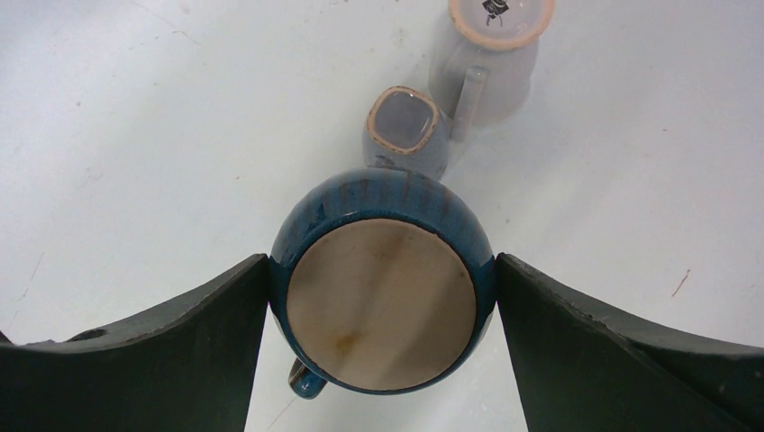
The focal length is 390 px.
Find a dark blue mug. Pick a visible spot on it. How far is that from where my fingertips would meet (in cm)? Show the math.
Where the fingertips would meet: pixel (383, 262), depth ~ 14.9 cm
Dark blue mug: pixel (383, 287), depth ~ 12.1 cm
Forward = object depth - fingertip depth = 12.1 - 14.9 = -2.8 cm
Right of the fingertips ~ 0.0 cm
Down from the fingertips ~ 0.5 cm
Straight-line distance = sqrt(forward**2 + right**2 + down**2) = sqrt((-2.8)**2 + 0.0**2 + 0.5**2) = 2.8 cm
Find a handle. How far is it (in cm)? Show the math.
Position in the image: (306, 382)
Edges: (290, 371), (318, 393)
Span in the image = sqrt((318 - 290)**2 + (393 - 371)**2) = 36 px
Actual span ~ 1.4 cm
Depth = focal length * actual span / span in the image = 390 * 1.4 / 36 = 15.2 cm
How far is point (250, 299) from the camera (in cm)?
12.0
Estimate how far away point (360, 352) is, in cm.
12.6
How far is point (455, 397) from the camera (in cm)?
29.9
